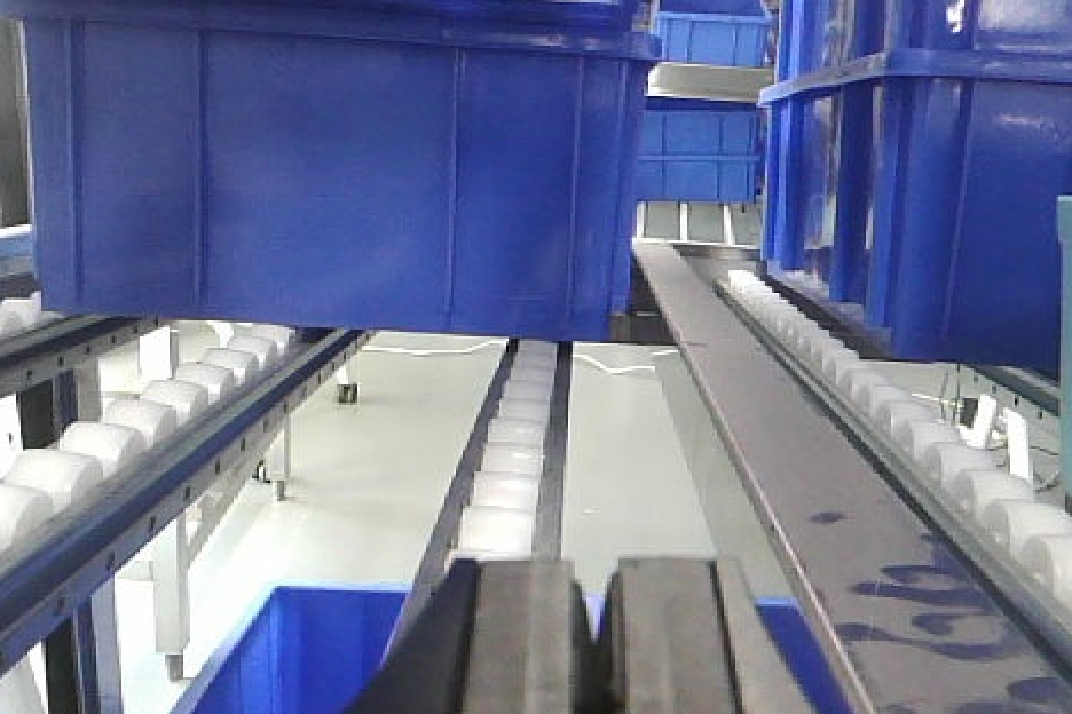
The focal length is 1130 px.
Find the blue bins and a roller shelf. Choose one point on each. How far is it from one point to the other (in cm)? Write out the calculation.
Blue bins: at (328, 200), depth ≈ 61.1 cm
Roller shelf: at (76, 454), depth ≈ 43.3 cm
Difference in the image plane ≈ 12.7 cm
Depth difference = 61.1 − 43.3 = 17.8 cm
Straight-line distance = √(difference in the image plane² + depth difference²) = √(12.7² + 17.8²) = 21.9 cm
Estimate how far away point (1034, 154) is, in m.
0.622
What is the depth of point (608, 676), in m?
0.093
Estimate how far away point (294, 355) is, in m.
0.643
